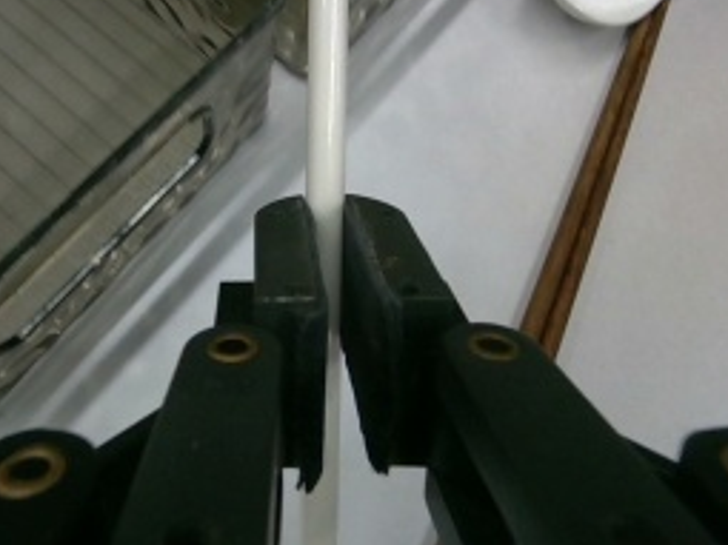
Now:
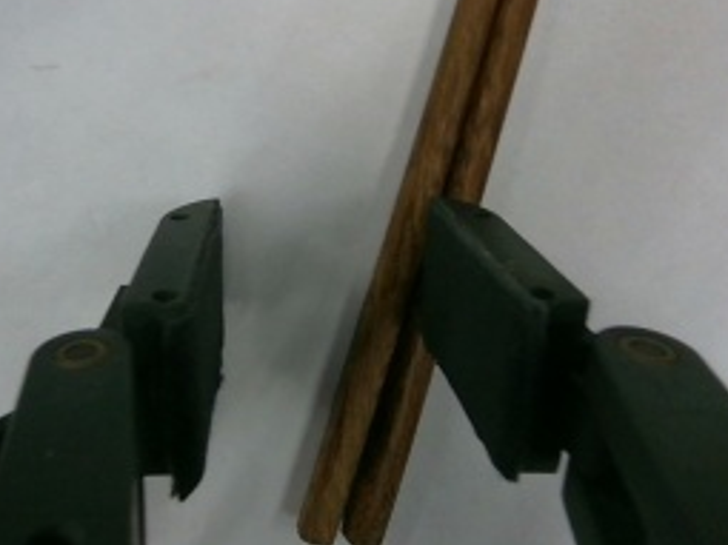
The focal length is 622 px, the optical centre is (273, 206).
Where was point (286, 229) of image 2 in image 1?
hidden
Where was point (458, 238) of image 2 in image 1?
on the gripper
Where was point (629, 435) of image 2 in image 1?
on the gripper
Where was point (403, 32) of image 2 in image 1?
[500, 314]
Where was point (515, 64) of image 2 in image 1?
[559, 341]
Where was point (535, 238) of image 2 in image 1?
hidden
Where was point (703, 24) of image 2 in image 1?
[662, 338]
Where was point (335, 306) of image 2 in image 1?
hidden
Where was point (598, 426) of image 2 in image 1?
on the gripper
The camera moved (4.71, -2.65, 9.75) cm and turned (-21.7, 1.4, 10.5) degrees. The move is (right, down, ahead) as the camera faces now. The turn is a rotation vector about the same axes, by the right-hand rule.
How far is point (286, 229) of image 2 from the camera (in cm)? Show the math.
In image 1: hidden, so can't triangulate
Depth by eye: about 11.5 cm
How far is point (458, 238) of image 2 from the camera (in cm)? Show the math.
In image 1: it moves with the camera, so can't triangulate
Depth by eye: about 8.5 cm
